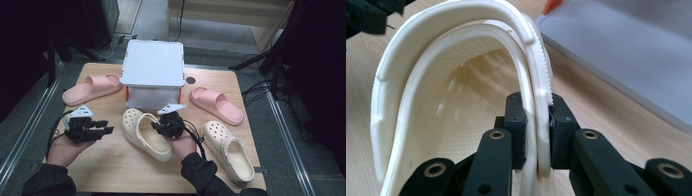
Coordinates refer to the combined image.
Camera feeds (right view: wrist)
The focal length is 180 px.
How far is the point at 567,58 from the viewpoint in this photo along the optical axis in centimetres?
23.9

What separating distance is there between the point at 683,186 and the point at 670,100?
17.7 cm

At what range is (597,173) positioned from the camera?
0.051 metres

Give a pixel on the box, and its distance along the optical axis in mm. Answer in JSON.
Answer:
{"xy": [631, 49], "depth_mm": 222}

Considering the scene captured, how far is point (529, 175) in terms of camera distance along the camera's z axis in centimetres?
7.5

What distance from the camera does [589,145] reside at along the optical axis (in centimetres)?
6.2

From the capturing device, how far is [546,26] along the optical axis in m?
0.261

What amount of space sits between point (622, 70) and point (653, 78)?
0.033 m

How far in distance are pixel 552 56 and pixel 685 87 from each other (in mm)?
149

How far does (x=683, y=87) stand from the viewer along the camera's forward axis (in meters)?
0.188

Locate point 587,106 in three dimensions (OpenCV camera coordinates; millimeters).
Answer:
(78, 10, 202)

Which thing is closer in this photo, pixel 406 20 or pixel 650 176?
pixel 650 176

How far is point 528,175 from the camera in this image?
7.5cm

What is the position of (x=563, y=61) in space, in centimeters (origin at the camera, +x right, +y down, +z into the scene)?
(6.0, -4.8, 23.7)

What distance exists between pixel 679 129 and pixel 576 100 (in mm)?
104

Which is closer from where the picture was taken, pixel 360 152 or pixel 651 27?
pixel 360 152

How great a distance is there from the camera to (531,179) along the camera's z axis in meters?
0.075

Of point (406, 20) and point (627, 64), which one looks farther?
point (406, 20)
